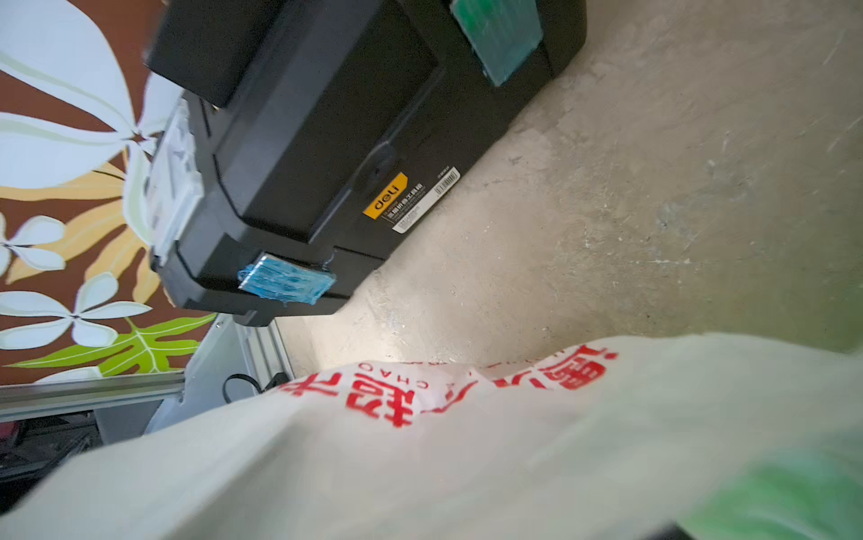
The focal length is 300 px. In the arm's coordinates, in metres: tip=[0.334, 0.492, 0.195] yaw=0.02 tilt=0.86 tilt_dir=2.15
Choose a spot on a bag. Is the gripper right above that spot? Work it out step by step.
Bag: at (585, 432)
Spot straight below the gripper: (548, 383)
Gap right in the image ≈ 0.039 m
Gap up in the image ≈ -0.001 m
Image right, in the arm's axes = (cos(yaw), sin(yaw)) = (cos(0.02), sin(0.02)) = (1.000, 0.020)
Image up, in the arm's axes = (-sin(yaw), cos(yaw)) = (-0.020, 1.000)
Move = gap right * image right + gap up * image up = 0.039 * (1.000, 0.020) + (-0.001) * (-0.020, 1.000) = (0.039, 0.000) m
New position = tip + move = (0.334, 0.492) + (0.039, 0.000) = (0.373, 0.492) m
Distance to move = sqrt(0.039^2 + 0.000^2) = 0.039 m
Lined up (within 0.02 m)? 0.039 >= 0.02, so no
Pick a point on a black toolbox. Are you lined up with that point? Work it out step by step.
Black toolbox: at (349, 107)
Spot straight below the gripper: (548, 383)
Gap right in the image ≈ -0.082 m
Gap up in the image ≈ 0.168 m
Image right, in the arm's axes = (cos(yaw), sin(yaw)) = (cos(0.02), sin(0.02)) = (1.000, 0.020)
Image up, in the arm's axes = (-sin(yaw), cos(yaw)) = (-0.020, 1.000)
Move = gap right * image right + gap up * image up = -0.082 * (1.000, 0.020) + 0.168 * (-0.020, 1.000) = (-0.085, 0.166) m
New position = tip + move = (0.334, 0.492) + (-0.085, 0.166) = (0.249, 0.658) m
Distance to move = sqrt((-0.085)^2 + 0.166^2) = 0.186 m
Lined up (within 0.02 m)? 0.186 >= 0.02, so no
